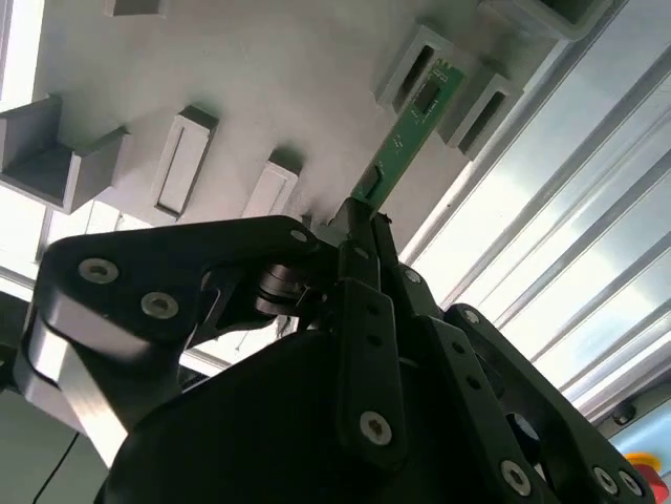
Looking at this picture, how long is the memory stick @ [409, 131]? 6.0 centimetres
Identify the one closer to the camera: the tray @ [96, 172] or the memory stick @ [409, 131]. the memory stick
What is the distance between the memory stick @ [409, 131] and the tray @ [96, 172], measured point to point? 14.9 centimetres
